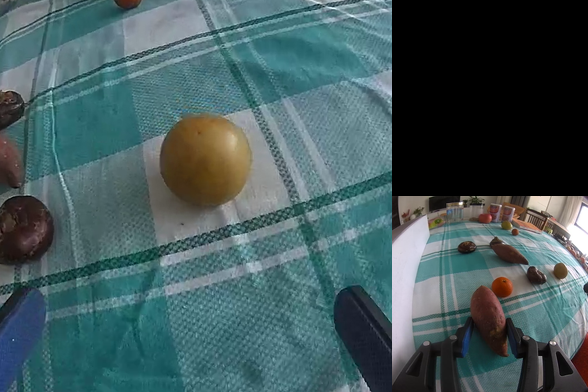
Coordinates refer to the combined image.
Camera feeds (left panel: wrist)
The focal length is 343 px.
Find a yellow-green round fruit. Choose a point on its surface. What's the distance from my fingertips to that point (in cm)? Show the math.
Where the fingertips would meet: at (190, 284), depth ≈ 12.9 cm
Yellow-green round fruit: at (206, 159), depth ≈ 16.4 cm
Ahead = object depth − fingertip depth = 16.4 − 12.9 = 3.5 cm
Right of the fingertips ≈ 0.8 cm
Down from the fingertips ≈ -5.1 cm
Total distance = √(ahead² + right² + down²) = √(3.5² + 0.8² + (-5.1)²) = 6.2 cm
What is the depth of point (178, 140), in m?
0.169
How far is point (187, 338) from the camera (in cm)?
15.8
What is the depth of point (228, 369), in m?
0.147
